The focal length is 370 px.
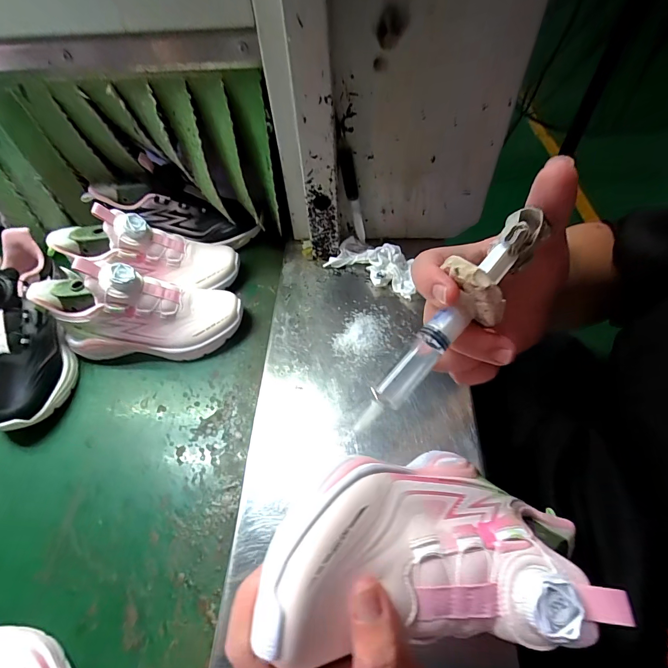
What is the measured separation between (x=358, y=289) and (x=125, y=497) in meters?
0.360

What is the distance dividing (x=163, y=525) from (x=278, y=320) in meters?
0.255

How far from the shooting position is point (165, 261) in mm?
495

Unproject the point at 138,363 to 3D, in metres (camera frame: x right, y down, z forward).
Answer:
(-0.254, 0.038, 0.483)

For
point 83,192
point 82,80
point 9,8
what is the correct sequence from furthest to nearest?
point 83,192
point 82,80
point 9,8

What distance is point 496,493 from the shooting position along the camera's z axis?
268 millimetres

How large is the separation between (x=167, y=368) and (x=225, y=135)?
0.963ft

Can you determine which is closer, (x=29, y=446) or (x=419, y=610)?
(x=419, y=610)

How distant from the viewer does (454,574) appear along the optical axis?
195 millimetres

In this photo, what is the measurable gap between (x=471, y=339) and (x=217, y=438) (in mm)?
327

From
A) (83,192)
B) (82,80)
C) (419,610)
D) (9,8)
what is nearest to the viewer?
(419,610)

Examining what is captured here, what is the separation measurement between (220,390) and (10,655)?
27.2 centimetres

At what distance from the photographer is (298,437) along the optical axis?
0.386 metres

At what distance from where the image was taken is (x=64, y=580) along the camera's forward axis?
35.0 centimetres

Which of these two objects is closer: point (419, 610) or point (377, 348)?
point (419, 610)

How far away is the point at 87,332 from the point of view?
0.446m

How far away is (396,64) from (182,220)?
1.155 ft

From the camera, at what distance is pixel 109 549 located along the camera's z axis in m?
0.364

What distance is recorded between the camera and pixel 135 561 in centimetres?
35.6

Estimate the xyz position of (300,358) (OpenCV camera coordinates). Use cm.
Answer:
(-4.0, 2.9, 44.2)

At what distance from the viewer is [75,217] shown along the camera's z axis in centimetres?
54.1

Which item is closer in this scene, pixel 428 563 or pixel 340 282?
pixel 428 563

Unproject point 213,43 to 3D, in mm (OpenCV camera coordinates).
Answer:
(-119, -287, 367)
